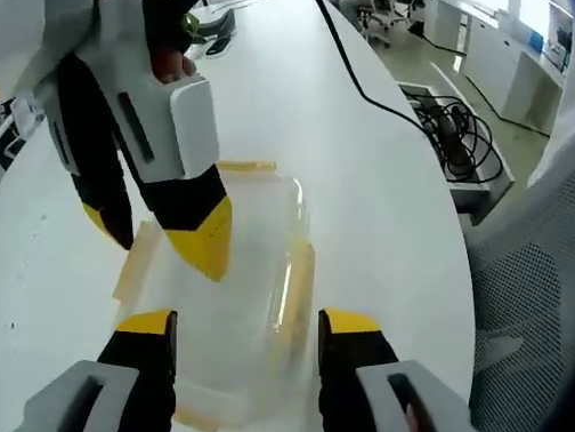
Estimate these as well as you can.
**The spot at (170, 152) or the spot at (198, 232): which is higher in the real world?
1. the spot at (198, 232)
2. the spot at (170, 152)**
2

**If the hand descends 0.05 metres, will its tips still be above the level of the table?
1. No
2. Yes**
2

